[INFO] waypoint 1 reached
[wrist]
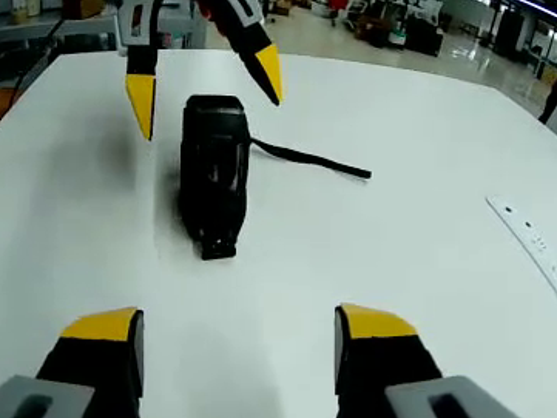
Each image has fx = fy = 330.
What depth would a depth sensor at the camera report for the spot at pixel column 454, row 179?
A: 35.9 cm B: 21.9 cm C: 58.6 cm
A
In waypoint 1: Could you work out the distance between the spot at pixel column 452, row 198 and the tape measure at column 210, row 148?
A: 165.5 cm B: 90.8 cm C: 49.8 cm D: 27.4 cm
D
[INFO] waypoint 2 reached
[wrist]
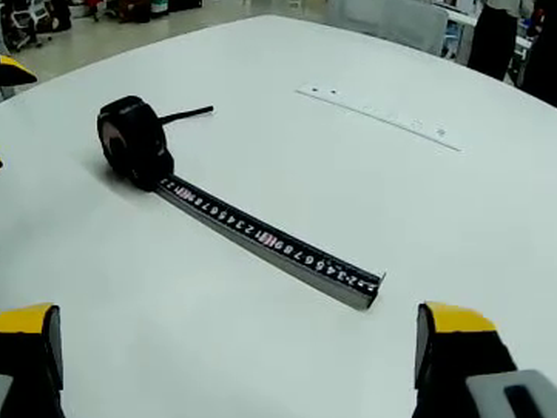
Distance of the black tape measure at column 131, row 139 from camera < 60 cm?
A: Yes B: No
A
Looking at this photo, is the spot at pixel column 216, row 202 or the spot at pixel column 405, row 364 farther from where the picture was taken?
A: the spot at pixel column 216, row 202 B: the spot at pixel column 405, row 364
A
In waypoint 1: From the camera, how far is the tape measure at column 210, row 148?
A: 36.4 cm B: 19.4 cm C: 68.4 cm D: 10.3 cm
B
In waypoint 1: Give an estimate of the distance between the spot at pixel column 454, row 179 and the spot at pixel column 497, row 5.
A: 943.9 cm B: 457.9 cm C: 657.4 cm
C
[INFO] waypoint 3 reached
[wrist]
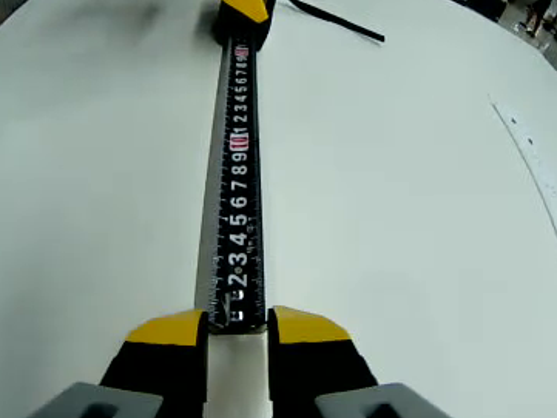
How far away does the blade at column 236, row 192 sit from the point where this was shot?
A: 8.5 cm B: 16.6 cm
B
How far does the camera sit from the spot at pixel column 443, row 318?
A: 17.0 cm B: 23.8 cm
A
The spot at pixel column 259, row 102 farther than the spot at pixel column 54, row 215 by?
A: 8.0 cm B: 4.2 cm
A
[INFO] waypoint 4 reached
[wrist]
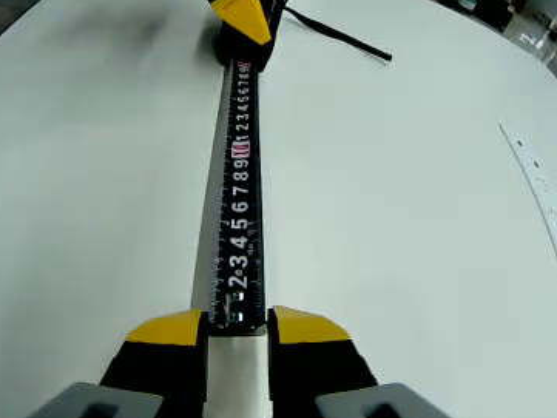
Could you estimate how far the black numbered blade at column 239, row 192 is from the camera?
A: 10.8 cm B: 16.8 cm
B
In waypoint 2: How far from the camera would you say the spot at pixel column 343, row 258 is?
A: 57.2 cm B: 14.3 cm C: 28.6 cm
C
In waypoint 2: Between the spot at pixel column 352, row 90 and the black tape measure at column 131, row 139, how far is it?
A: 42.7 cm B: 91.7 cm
A
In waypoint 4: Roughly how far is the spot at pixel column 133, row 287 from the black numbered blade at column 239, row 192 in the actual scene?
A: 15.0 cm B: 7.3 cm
B
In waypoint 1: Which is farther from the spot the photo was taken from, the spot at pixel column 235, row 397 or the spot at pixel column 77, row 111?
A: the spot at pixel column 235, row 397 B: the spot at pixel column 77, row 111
B
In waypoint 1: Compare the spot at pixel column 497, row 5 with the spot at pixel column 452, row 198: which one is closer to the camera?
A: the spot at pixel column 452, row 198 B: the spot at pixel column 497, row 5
A
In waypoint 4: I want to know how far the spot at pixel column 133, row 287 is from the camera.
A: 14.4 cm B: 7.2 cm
A
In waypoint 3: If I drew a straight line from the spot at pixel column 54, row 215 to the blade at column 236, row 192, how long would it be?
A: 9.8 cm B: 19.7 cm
A
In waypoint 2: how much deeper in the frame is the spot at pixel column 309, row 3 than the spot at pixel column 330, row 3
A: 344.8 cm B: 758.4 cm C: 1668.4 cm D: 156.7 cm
A
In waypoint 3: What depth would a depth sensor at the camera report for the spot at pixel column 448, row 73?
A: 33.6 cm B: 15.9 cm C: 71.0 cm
A
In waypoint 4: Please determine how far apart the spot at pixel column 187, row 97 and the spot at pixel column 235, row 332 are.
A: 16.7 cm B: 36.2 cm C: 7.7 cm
A
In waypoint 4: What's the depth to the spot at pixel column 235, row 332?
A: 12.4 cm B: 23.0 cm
A
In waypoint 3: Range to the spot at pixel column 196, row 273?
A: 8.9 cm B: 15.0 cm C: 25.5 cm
B
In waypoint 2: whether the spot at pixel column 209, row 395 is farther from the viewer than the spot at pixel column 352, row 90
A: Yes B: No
B
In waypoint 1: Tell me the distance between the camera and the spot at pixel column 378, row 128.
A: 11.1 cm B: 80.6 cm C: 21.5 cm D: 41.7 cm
D
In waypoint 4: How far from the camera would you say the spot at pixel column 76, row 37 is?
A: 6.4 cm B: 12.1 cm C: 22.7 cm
C
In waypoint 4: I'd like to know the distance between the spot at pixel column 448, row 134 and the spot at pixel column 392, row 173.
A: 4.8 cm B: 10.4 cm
B
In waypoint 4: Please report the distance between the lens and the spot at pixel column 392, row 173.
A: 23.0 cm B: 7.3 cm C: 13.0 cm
A
